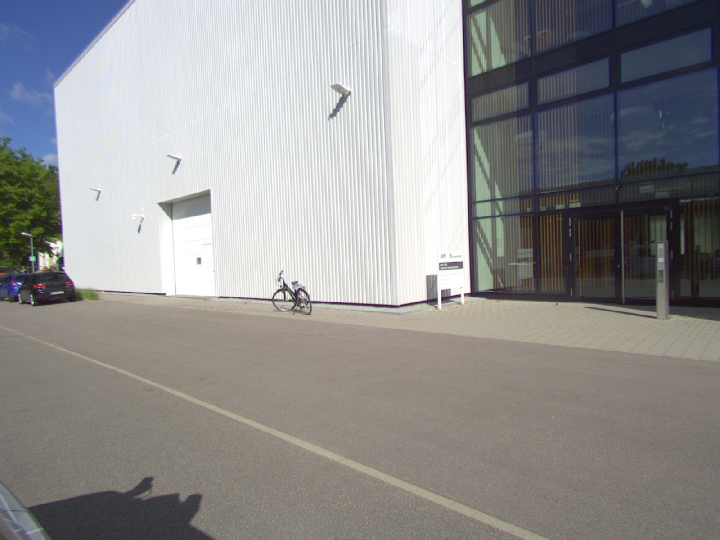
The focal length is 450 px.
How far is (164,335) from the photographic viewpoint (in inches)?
400

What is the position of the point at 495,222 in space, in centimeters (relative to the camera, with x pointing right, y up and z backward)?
(479, 163, -1588)

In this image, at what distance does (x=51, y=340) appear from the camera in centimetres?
1053

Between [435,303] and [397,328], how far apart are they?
3.86 m

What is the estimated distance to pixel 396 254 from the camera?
11703 millimetres

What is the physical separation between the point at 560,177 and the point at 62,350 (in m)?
12.7

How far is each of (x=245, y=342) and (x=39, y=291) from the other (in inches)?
650

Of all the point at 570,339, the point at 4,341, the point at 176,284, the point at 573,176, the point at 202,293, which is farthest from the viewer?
the point at 176,284

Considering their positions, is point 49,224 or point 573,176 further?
point 49,224

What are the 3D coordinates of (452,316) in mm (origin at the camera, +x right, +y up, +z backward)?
(2149, -1045, -10487)

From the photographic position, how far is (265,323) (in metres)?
10.9

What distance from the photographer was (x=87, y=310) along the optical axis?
1756 cm

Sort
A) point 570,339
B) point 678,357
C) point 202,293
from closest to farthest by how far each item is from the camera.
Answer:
point 678,357 < point 570,339 < point 202,293

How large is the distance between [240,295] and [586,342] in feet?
41.2

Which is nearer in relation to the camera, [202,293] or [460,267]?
[460,267]

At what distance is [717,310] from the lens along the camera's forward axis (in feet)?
32.3

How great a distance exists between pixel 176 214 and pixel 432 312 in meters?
15.2

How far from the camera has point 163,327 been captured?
11442 millimetres

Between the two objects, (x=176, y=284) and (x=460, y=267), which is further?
(x=176, y=284)

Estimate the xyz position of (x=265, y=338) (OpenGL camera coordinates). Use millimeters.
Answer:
(-1895, -1330, -8976)

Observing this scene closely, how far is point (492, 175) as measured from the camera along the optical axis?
1574 centimetres

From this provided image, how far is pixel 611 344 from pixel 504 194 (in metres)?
7.64

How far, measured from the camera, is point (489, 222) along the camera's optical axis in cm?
1402
